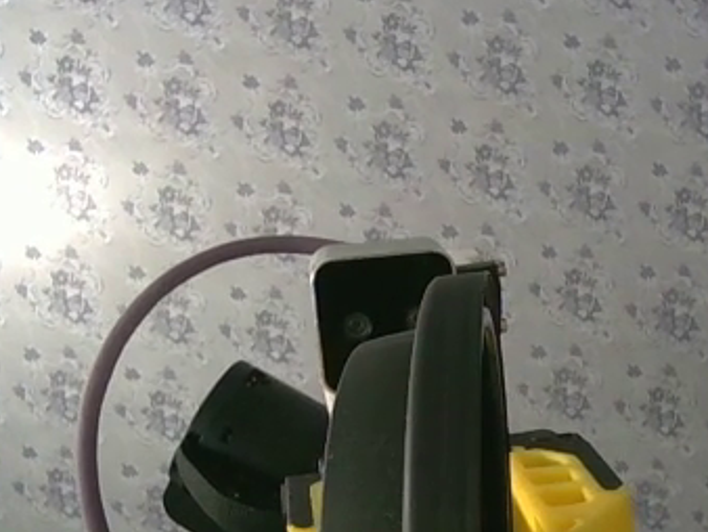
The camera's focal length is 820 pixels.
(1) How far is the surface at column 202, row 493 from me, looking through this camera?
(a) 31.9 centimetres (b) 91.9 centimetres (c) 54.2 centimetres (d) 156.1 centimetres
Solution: (a)
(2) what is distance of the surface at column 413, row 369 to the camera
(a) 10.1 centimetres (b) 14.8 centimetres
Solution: (a)
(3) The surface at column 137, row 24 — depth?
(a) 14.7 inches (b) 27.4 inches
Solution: (b)
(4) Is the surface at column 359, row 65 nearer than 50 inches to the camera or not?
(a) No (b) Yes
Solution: (b)
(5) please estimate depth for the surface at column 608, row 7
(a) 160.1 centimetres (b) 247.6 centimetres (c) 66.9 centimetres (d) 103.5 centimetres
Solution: (c)
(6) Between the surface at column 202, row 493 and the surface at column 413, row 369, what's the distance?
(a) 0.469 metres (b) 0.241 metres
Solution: (b)
